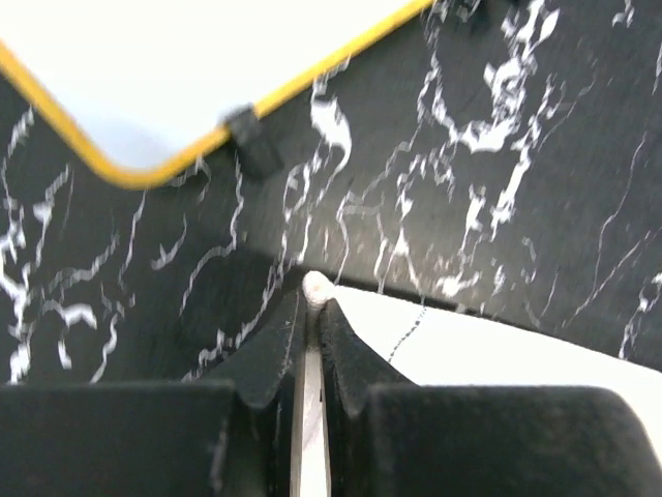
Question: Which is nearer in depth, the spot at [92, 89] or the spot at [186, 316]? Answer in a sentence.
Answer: The spot at [92, 89] is nearer the lens.

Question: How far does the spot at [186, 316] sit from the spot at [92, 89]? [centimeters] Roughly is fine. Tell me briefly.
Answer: 11 cm or so.

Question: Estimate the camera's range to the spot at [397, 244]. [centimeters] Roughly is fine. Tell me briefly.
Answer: About 23 cm.

